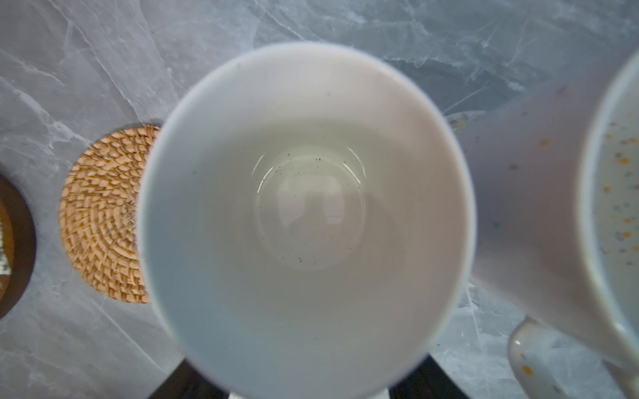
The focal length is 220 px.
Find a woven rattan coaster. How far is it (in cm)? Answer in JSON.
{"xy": [101, 189], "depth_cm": 14.6}
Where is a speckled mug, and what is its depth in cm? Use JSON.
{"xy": [551, 151], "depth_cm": 5.6}
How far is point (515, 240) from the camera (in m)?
0.065
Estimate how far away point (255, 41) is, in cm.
15.3
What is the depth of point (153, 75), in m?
0.153
